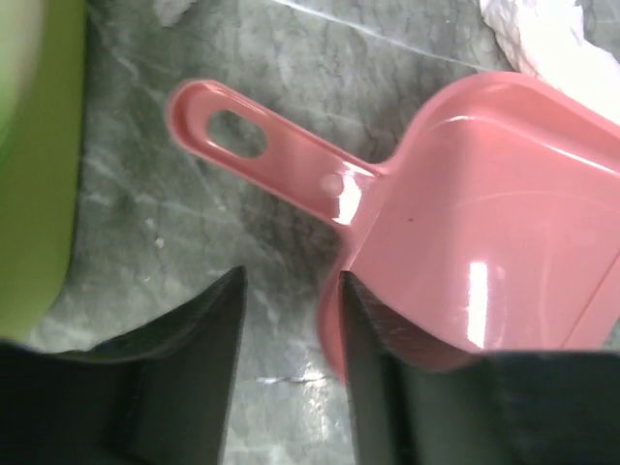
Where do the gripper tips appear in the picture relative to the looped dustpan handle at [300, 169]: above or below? below
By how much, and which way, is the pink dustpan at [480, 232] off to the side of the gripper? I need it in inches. 3.2 in to the right
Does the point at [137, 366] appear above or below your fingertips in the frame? below
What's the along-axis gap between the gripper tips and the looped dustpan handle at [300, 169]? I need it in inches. 1.1 in
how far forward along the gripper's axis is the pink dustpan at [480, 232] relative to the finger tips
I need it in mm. 27 mm
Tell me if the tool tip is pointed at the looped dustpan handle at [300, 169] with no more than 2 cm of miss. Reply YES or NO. NO
